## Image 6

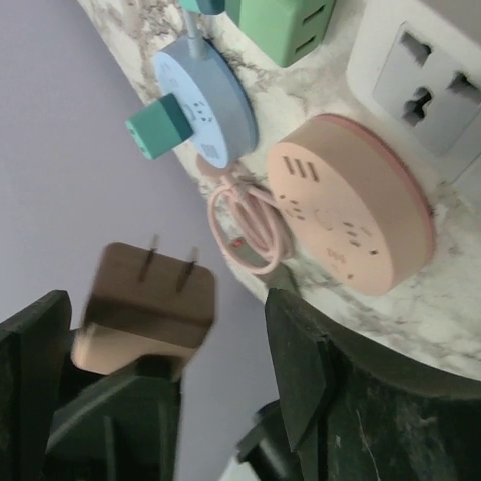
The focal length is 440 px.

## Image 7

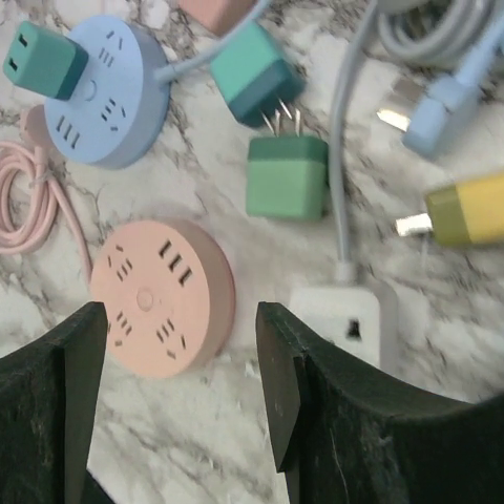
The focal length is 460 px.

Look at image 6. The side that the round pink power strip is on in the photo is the right.
